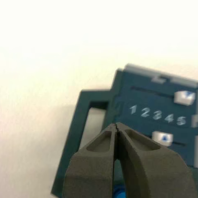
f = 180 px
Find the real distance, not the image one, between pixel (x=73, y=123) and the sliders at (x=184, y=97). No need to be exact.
Around 13 centimeters.
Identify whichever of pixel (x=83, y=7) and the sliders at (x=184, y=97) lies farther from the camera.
Pixel (x=83, y=7).
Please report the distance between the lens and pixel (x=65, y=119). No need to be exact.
Around 29 centimeters.
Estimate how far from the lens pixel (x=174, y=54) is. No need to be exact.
Around 35 centimeters.
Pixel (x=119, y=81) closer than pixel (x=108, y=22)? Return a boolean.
True
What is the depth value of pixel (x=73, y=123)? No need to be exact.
Around 21 centimeters.
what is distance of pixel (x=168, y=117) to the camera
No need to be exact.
Around 21 centimeters.
